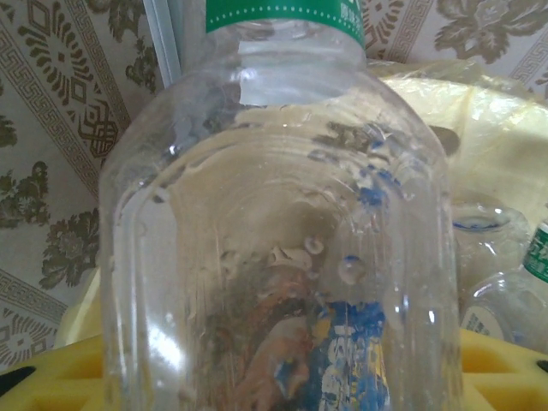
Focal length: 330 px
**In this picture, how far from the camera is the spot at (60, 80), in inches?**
7.6 inches or so.

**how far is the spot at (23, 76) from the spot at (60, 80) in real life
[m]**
Estimated: 0.023 metres.

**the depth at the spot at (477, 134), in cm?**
18.2 centimetres, roughly.

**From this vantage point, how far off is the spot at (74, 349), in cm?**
Approximately 7.2 centimetres.

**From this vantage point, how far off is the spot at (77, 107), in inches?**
I'd say 8.3 inches.

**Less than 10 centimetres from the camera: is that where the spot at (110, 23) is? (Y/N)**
N

